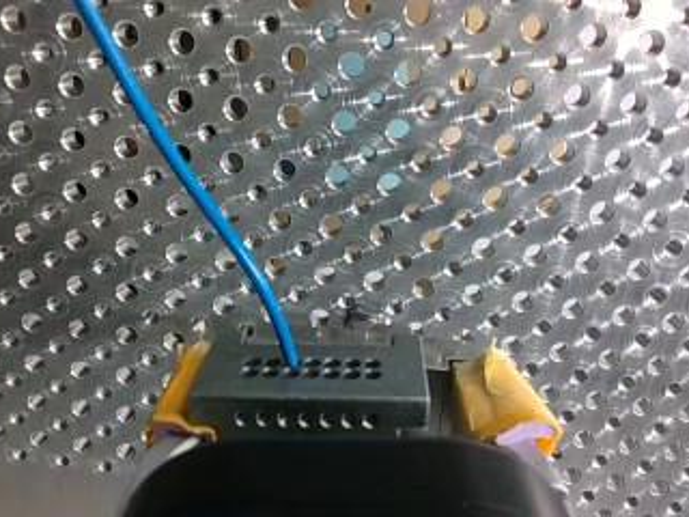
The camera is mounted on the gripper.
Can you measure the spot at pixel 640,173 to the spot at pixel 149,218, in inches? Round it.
7
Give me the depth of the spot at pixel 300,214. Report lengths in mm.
253
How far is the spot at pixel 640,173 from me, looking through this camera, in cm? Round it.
24
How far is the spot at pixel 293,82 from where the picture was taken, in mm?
235
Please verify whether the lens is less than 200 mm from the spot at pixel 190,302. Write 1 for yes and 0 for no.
0
